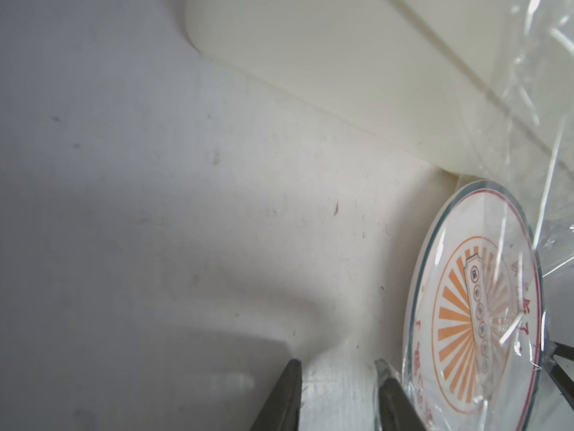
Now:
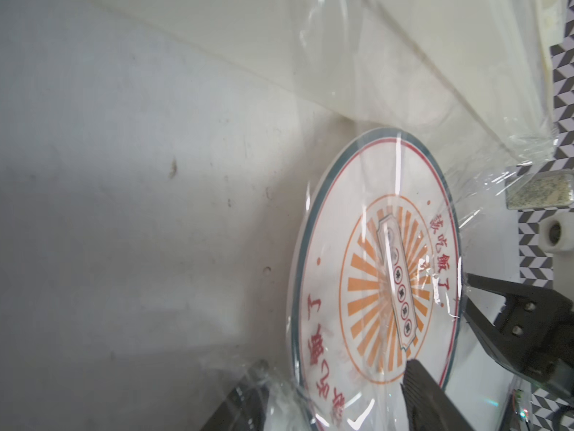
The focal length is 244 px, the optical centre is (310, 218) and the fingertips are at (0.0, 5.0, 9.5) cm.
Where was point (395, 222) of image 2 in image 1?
[480, 261]
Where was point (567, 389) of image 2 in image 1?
out of view
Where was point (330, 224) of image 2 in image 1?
[434, 259]
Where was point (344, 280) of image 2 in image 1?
[436, 308]
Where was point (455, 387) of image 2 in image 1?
out of view
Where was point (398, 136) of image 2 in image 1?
[496, 188]
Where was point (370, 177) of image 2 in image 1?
[464, 220]
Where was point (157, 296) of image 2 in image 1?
[319, 297]
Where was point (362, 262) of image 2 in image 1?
[451, 295]
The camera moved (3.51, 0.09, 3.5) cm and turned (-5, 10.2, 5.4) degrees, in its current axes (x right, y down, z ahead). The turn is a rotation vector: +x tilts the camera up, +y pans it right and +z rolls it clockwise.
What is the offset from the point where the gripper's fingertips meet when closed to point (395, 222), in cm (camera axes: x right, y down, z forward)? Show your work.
In image 1: (480, 261)
Lens distortion: small
Corrected for the turn = (480, 261) rotated by (5, -10.2, -5.4) degrees = (423, 224)
Parallax in x = 423 - 395 = 28 px
Pixels from centre = 423 - 310 = 113 px
Depth = (focal length * move right - pixels from centre * move ahead) / parallax = (244 * 3.51 - 113 * 3.5) / 28 = (856.44 - 395.5) / 28 = 460.94 / 28 = 16.5 cm
Right of the camera = (x - centre x) * depth / focal length = (395 - 310) * 16.5 / 244 = 5.7 cm
Down from the camera = (y - centre y) * depth / focal length = (222 - 218) * 16.5 / 244 = 0.3 cm
From the fingertips = (right, down, depth) - fingertips = (5.7, 0.3, 16.5) - (0.0, 5.0, 9.5) = (5.7, -4.7, 7.0) cm
Is that point where the fingertips would close? no
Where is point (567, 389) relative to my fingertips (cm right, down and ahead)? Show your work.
In image 1: out of view, so can't triangulate
Depth by eye: about 15.6 cm
Right of the camera: about 16.6 cm
Down from the camera: about 10.3 cm
From the fingertips = (right, down, depth) - fingertips = (16.6, 10.3, 15.6) - (0.0, 5.0, 9.5) = (16.6, 5.3, 6.1) cm
Is that point where the fingertips would close? no
